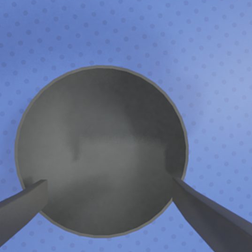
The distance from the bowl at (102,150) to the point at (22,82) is 13.6 cm.
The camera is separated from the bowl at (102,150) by 16.5 cm.
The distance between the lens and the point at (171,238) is 17.5 cm.
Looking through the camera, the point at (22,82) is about 16.2 cm away.
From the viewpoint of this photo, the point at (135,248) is 17.3 cm away.
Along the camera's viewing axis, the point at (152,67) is 17.0 cm out.
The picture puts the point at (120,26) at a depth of 16.7 cm.
